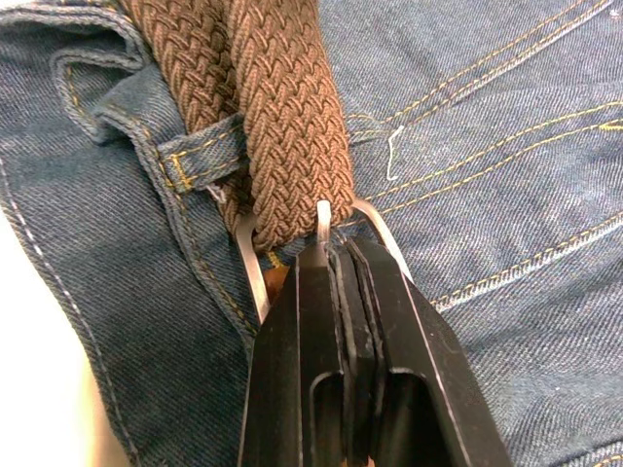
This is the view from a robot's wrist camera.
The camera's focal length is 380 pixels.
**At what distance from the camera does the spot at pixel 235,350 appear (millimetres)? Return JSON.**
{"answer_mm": 98}

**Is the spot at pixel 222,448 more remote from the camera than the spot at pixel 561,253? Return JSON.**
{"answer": false}

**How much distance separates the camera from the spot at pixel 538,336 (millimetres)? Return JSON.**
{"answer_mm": 105}

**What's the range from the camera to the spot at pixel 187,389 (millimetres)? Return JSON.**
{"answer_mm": 94}

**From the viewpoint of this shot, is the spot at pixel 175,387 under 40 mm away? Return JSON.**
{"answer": false}

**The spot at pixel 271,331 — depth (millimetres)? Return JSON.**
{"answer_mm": 65}

